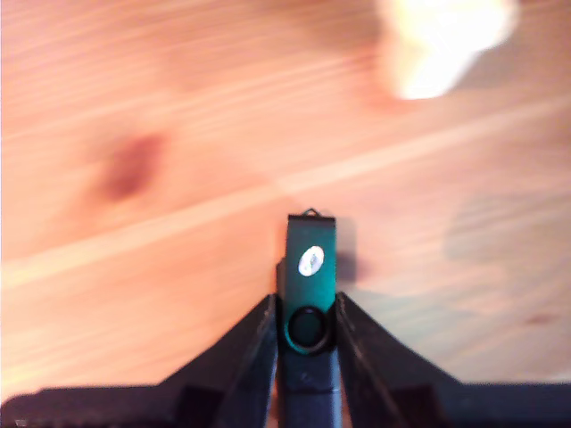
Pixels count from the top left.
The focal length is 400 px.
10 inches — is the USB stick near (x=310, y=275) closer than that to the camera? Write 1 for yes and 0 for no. 1
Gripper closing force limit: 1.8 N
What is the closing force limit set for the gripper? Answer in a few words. 1.8 N
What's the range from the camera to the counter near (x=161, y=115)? about 6.7 inches
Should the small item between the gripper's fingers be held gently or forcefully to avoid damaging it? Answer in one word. Gently
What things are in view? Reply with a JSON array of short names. ["USB stick", "gripper fingers", "wooden surface", "blurry pale object"]
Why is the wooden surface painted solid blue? It isn't painted blue; it is a light, pinkish-orange wood with visible grain and knots.
